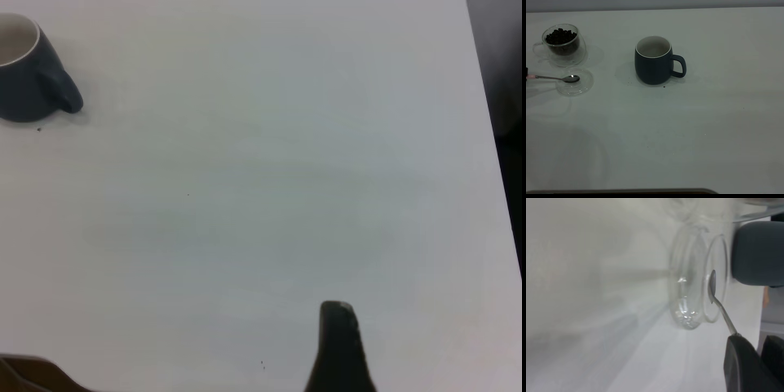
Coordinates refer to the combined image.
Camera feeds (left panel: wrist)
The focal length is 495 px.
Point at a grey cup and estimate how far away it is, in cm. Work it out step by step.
Pixel: (28, 69)
Endpoints: (41, 28), (41, 119)
Size in the image = 119 − 28 = 91 px
Real size ≈ 9.7 cm
Depth = focal length × real size / size in the image = 495 × 9.7 / 91 = 52.8 cm
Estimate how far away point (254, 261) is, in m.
0.49
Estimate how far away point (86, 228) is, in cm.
49.7
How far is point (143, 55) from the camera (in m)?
0.60
